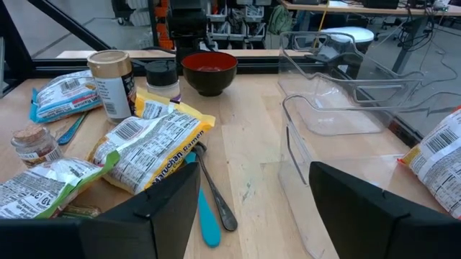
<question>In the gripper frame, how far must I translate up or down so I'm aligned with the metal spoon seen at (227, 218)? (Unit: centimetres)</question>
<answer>12.8 centimeters down</answer>
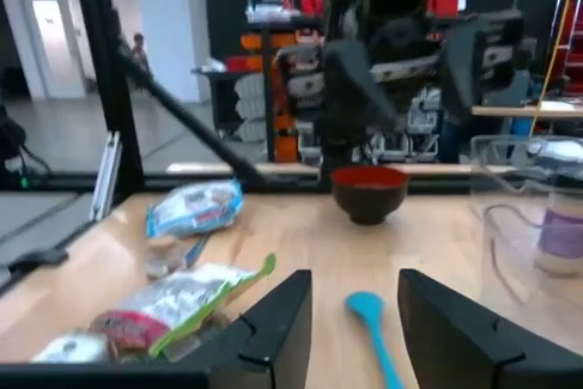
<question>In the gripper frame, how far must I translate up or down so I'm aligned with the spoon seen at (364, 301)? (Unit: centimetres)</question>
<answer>15.2 centimeters down</answer>
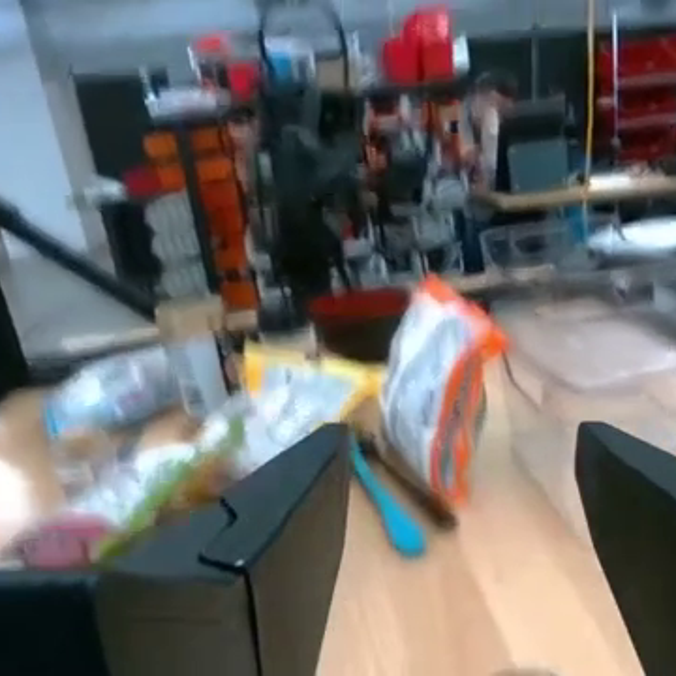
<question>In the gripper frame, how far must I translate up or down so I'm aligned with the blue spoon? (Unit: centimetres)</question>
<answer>18.7 centimeters down</answer>
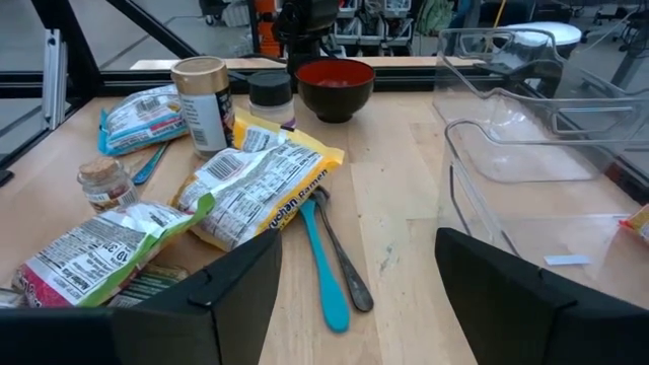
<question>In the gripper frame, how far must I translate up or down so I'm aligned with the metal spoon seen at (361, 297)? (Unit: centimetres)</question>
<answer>11.8 centimeters down</answer>
